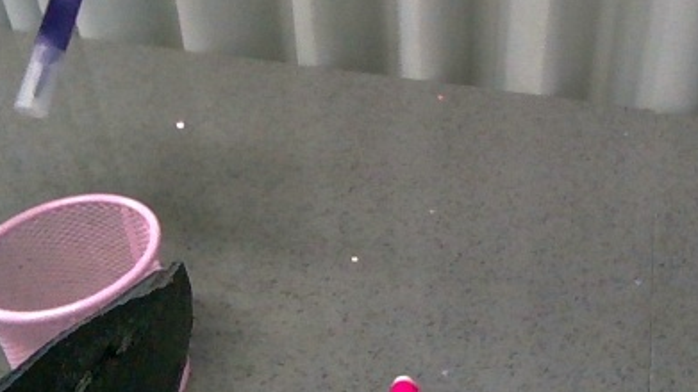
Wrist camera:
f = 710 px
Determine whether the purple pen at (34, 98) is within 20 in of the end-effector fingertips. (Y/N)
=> Y.
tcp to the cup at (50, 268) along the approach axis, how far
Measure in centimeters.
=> Around 21.9 cm forward.
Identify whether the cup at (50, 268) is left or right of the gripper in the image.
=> Left, that's it.
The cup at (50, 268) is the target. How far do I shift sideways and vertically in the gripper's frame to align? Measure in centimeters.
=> It's 20.8 cm left and 17.8 cm down in the gripper's frame.
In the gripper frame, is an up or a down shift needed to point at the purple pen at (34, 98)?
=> You'd move down.
